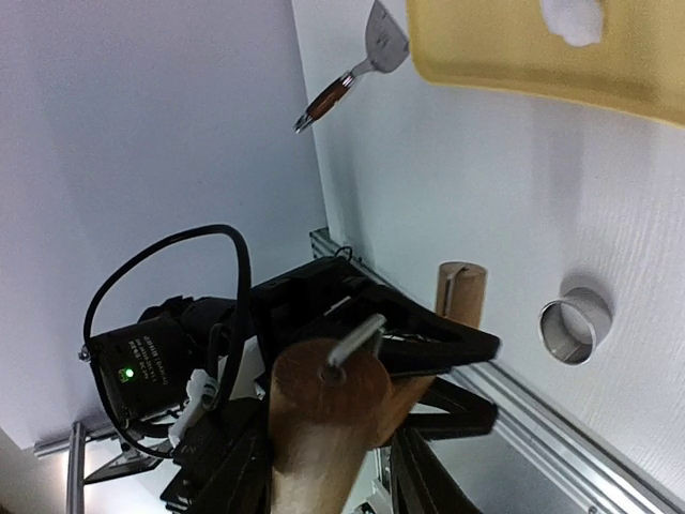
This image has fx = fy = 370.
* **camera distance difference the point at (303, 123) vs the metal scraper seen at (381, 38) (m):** 0.12
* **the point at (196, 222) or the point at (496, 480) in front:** point at (496, 480)
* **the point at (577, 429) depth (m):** 0.30
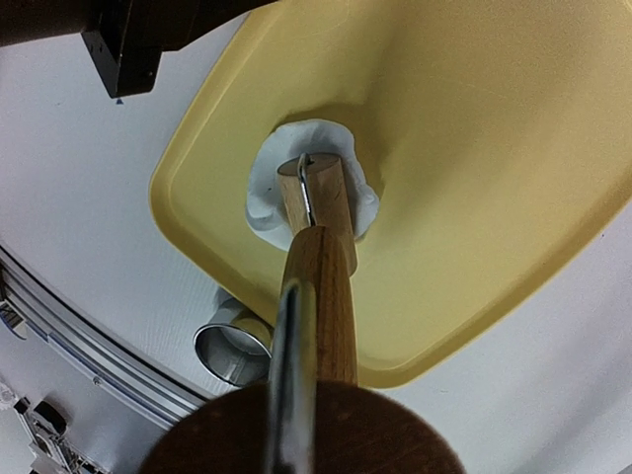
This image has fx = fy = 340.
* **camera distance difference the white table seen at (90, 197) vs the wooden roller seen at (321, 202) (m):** 0.09
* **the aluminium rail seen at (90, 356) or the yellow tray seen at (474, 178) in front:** yellow tray
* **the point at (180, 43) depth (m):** 0.09
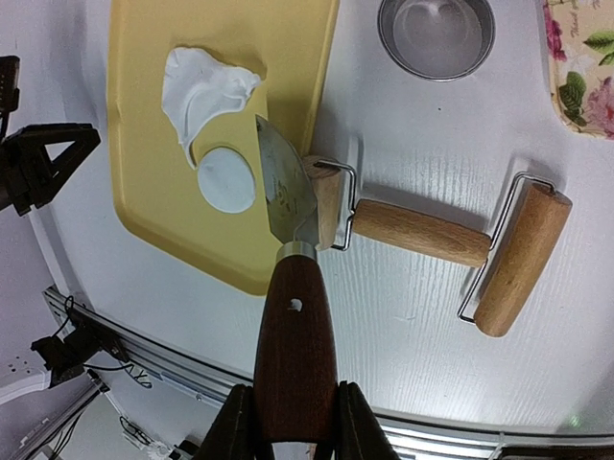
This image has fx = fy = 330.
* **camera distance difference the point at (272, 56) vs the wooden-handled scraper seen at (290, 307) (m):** 0.10
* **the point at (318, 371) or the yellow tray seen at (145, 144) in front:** point at (318, 371)
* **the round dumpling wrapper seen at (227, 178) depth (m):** 0.26
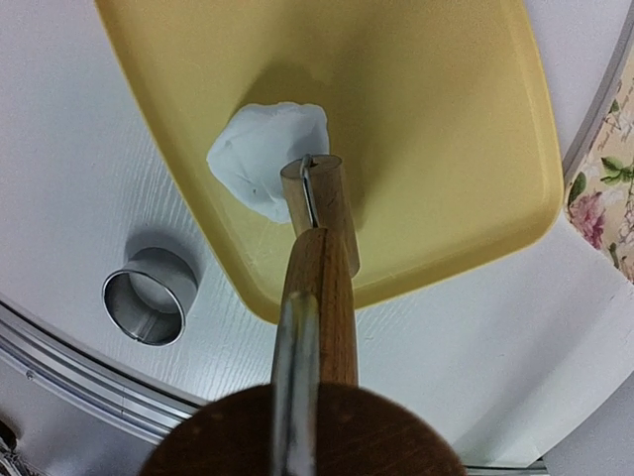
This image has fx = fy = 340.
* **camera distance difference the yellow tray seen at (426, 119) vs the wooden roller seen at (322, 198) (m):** 0.03
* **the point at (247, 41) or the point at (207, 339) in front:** point at (247, 41)
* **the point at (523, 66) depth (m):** 0.16
